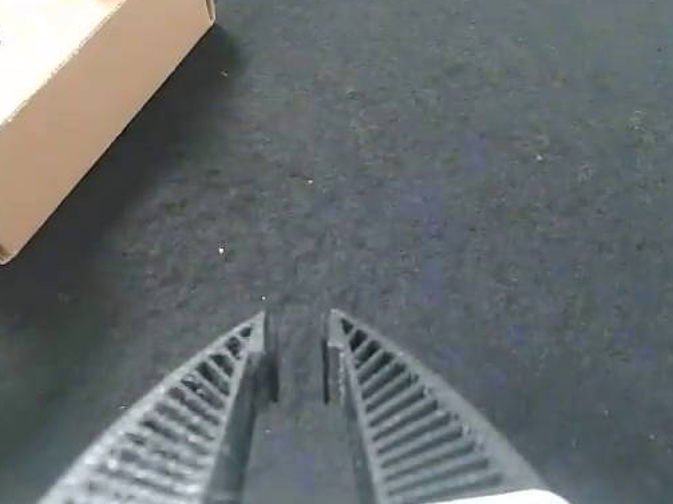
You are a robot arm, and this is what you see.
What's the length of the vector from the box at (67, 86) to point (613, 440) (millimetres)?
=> 216 millimetres
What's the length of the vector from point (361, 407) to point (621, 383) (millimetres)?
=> 128 millimetres
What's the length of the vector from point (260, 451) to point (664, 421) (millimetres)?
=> 125 millimetres
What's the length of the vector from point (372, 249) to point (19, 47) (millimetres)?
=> 191 millimetres
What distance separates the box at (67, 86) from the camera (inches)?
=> 8.4 inches
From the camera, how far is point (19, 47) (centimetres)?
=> 27.6 centimetres
